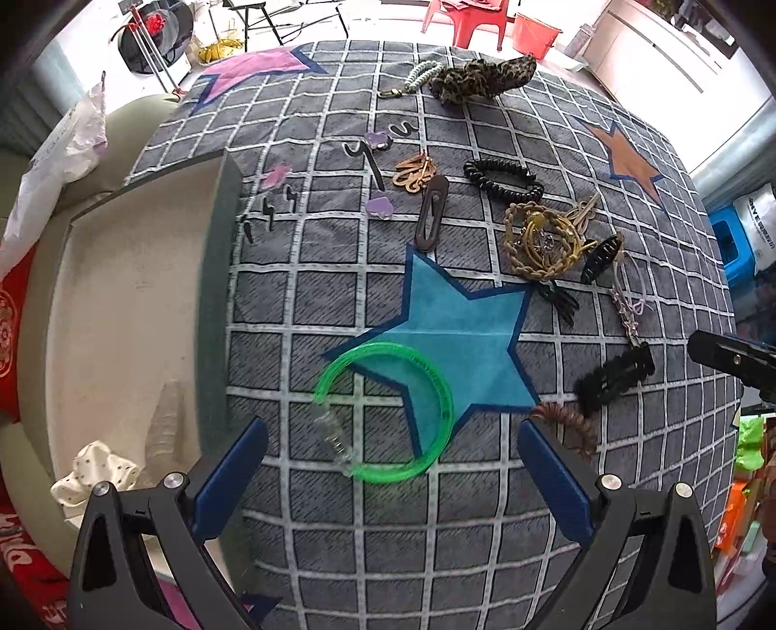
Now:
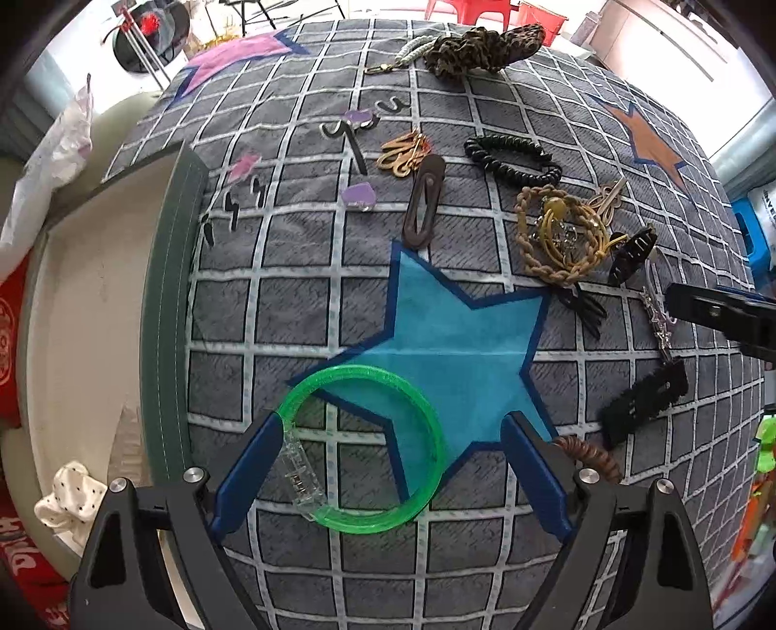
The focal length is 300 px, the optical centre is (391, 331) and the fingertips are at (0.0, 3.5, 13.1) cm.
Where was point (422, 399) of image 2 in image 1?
[433, 369]
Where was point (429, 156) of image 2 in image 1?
[435, 177]
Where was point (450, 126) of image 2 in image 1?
[452, 150]
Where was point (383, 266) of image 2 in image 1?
[399, 265]
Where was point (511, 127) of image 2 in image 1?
[503, 150]
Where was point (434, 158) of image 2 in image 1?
[439, 178]
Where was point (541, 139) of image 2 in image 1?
[528, 161]
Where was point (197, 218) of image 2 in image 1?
[235, 218]
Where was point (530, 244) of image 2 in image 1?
[515, 249]
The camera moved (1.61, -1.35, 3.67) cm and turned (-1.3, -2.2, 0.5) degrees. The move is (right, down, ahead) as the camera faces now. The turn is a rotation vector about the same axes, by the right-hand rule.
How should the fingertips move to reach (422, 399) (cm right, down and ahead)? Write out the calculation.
Match in image 1: (433, 369)
Lens distortion: small
With the camera's turn undone = (433, 369) rotated by (1.3, 2.2, -0.5) degrees = (445, 362)
Shift in y = 362 - 399 = -37 px
Pixels from centre = 362 - 331 = 31 px
Depth = (focal length · move down - pixels from centre · move ahead) / shift = (300 · (-1.35) - 31 · 3.67) / (-37) = (-405 - 113.77) / (-37) = -518.77 / (-37) = 14.0 cm
Right of the camera = (x - centre x) · depth / focal length = (422 - 391) · 14.0 / 300 = 1.4 cm
Down from the camera = (y - centre y) · depth / focal length = (399 - 331) · 14.0 / 300 = 3.2 cm
From the fingertips = (right, down, depth) - fingertips = (1.4, 3.2, 14.0) - (0.0, 3.5, 13.1) = (1.4, -0.3, 0.9) cm
If I closed now, would that point be between the fingertips? maybe
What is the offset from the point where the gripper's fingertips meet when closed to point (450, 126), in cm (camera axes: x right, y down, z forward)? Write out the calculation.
Match in image 1: (452, 150)
Lens distortion: large, but it mostly cancels out here
With the camera's turn undone = (452, 150) rotated by (1.3, 2.2, -0.5) degrees = (463, 138)
Shift in x = 463 - 450 = 13 px
Pixels from centre = 463 - 391 = 72 px
Depth = (focal length · move right - pixels from centre · move ahead) / shift = (300 · 1.61 - 72 · 3.67) / 13 = (483 - 264.24) / 13 = 218.76 / 13 = 16.8 cm
Right of the camera ≈ 4.1 cm
Down from the camera ≈ -14.1 cm
From the fingertips = (right, down, depth) - fingertips = (4.1, -14.1, 16.8) - (0.0, 3.5, 13.1) = (4.1, -17.6, 3.7) cm
If I closed now, would that point be between the fingertips? no
